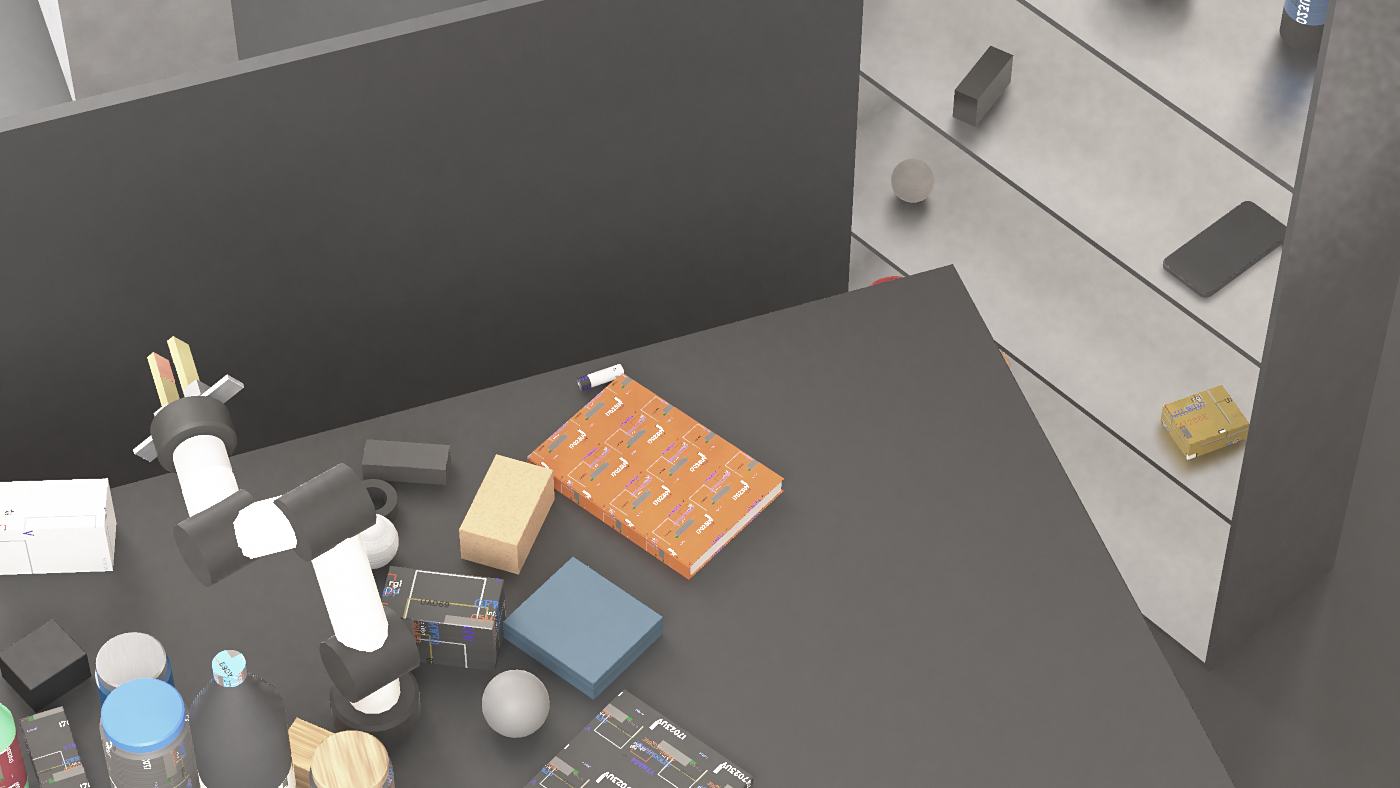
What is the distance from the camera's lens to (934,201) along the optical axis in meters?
4.683

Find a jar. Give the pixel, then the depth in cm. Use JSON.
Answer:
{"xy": [148, 737], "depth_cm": 342.7}

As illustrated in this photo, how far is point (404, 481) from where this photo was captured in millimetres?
3804

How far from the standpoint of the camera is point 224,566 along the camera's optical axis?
3.439 meters

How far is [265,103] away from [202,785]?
0.855 meters

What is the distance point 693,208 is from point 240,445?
606 mm

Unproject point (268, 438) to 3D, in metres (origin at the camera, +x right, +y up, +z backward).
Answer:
(-0.512, -0.053, -4.315)

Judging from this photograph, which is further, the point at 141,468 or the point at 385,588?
the point at 141,468

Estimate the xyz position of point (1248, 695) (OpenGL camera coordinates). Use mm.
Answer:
(686, -377, -4548)

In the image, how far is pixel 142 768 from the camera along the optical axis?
3.445 meters

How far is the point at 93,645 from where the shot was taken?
3.668m

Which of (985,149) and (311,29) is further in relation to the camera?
(311,29)

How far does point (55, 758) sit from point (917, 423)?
97.2 centimetres

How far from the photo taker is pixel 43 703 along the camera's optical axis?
3.612m

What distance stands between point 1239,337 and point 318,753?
1284 mm

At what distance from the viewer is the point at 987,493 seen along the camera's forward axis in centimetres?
379.9

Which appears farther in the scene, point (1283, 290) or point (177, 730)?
point (1283, 290)

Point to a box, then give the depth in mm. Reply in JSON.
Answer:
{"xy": [583, 627], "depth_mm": 3649}

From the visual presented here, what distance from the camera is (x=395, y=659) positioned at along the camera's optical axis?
3518 millimetres
